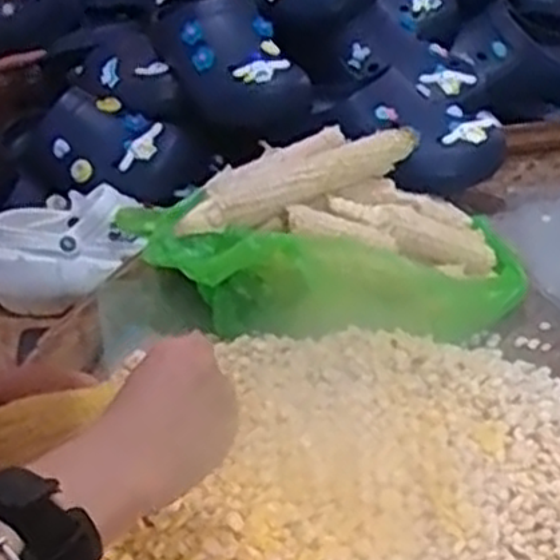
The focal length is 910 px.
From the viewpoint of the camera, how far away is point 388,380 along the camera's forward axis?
0.706 metres

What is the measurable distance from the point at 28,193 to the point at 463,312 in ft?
1.716

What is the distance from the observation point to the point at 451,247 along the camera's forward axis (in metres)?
0.851

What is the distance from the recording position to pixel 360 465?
2.033 feet

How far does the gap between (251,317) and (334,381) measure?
0.553 feet

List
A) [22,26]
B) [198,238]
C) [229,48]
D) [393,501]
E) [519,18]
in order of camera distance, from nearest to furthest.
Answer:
1. [393,501]
2. [198,238]
3. [229,48]
4. [519,18]
5. [22,26]

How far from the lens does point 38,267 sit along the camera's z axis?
0.952 metres

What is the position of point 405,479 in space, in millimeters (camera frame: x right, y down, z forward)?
(84, 133, 597)

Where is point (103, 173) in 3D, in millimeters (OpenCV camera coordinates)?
(-191, -115, 1013)

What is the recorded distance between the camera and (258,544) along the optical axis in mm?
559

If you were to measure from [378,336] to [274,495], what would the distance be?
0.198m

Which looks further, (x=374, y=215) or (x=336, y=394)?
(x=374, y=215)

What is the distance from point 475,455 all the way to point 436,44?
638 millimetres

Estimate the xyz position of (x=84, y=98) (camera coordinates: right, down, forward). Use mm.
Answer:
(-215, -200, 1039)

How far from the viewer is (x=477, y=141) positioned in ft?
3.221

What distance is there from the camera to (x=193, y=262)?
0.815 metres

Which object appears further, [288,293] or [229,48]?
[229,48]

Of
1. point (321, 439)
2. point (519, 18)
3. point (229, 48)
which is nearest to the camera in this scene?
point (321, 439)

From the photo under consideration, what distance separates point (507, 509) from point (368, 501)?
90mm

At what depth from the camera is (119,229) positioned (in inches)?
37.24

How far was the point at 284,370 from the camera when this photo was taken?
0.749 meters

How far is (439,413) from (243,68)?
47.0cm

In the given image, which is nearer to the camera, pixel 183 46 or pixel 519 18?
pixel 183 46
